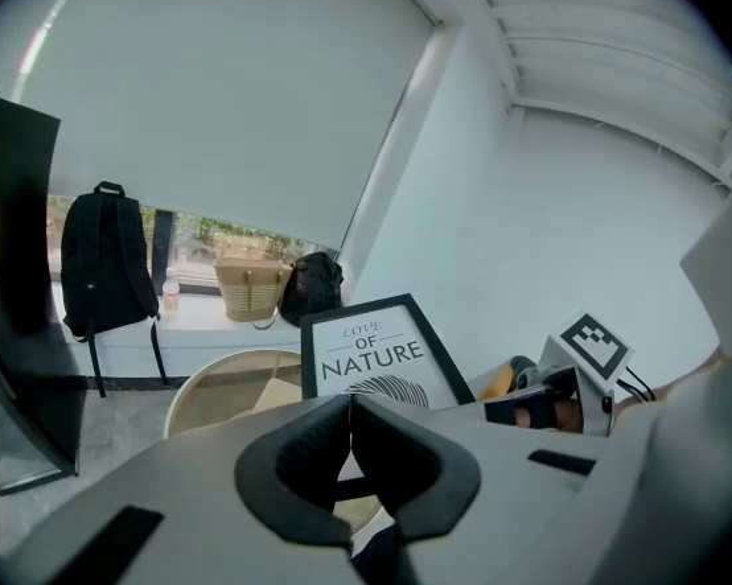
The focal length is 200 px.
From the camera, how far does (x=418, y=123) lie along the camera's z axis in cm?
94.7

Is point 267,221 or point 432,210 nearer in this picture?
point 267,221

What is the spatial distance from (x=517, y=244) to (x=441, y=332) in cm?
103.9

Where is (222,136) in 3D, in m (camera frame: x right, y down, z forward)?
(-0.570, -0.650, 0.583)

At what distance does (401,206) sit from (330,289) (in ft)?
2.077

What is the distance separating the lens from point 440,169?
116.7 cm

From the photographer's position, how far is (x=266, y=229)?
2.936 ft

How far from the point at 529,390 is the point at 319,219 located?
1125mm

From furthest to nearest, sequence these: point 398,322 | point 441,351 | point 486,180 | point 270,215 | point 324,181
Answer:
1. point 486,180
2. point 324,181
3. point 270,215
4. point 398,322
5. point 441,351

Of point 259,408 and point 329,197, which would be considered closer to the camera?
point 259,408

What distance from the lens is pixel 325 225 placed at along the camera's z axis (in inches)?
43.49

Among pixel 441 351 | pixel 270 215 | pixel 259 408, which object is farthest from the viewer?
pixel 270 215

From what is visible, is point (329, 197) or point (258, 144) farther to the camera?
point (329, 197)

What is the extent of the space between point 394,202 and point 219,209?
2.852 feet

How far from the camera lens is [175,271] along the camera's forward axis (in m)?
0.615

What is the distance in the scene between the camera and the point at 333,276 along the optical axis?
91.6cm

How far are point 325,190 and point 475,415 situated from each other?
1132 mm

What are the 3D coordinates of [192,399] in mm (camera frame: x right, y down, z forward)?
(-457, 284, 380)

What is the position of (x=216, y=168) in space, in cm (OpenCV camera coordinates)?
(-61.0, -52.7, 62.8)

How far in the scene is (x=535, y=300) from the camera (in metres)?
1.382

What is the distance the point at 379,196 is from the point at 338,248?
0.403 meters

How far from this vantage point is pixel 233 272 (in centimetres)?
73.8

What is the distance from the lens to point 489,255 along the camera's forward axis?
1.644 metres
